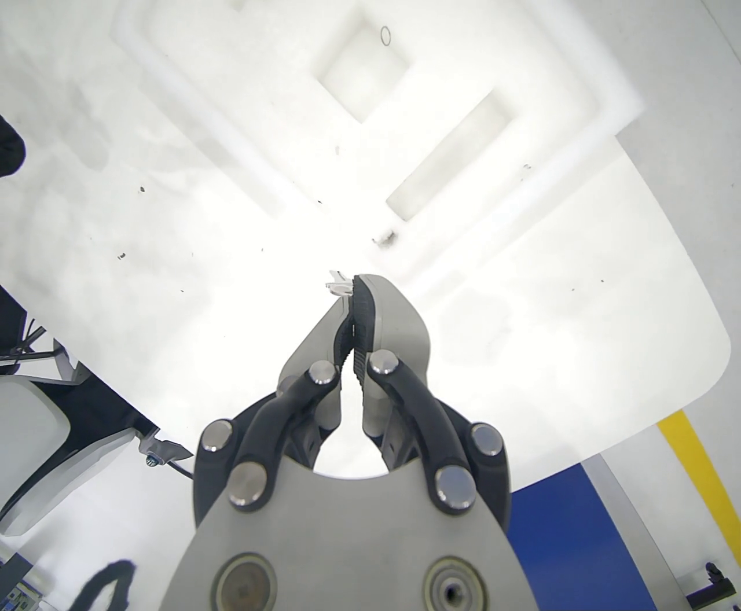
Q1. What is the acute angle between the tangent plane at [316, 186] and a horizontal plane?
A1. 5°

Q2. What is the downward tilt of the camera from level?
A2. 65°

